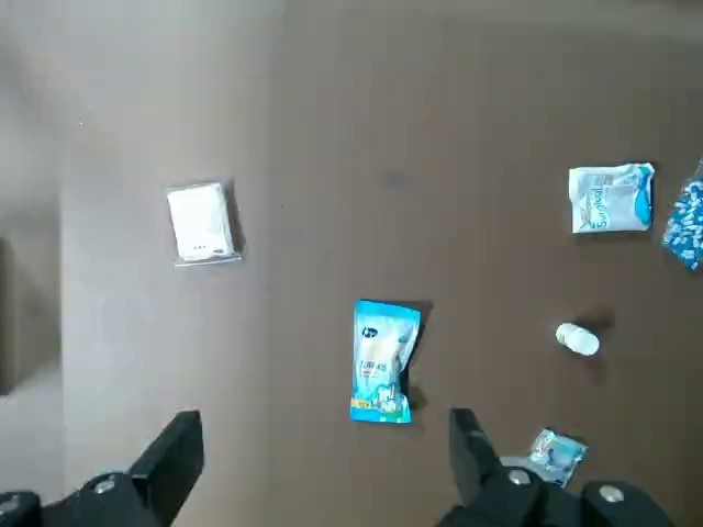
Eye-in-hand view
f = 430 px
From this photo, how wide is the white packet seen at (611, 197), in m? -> ~0.103 m.
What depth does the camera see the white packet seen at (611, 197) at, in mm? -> ~578 mm.
